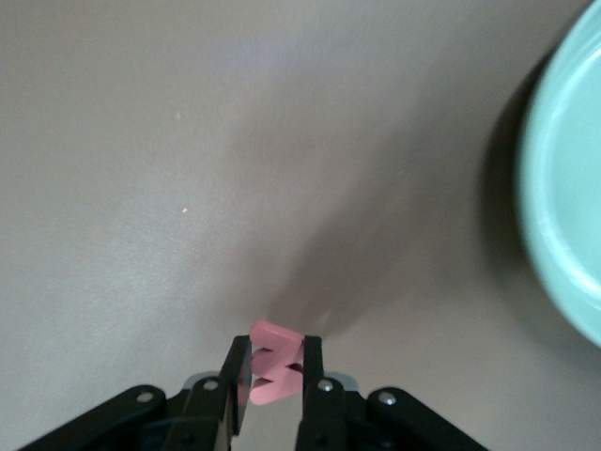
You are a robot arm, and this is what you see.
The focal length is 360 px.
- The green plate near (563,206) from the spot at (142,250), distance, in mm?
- roughly 203 millimeters
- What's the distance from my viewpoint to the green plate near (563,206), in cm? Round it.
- About 17 centimeters.
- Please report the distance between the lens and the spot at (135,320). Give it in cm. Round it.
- Estimated at 18 centimeters.
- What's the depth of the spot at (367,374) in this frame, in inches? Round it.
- Estimated at 7 inches.
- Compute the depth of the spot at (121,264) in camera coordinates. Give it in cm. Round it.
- I'd estimate 17 centimeters.
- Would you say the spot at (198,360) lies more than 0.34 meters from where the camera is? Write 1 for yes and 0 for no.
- 0
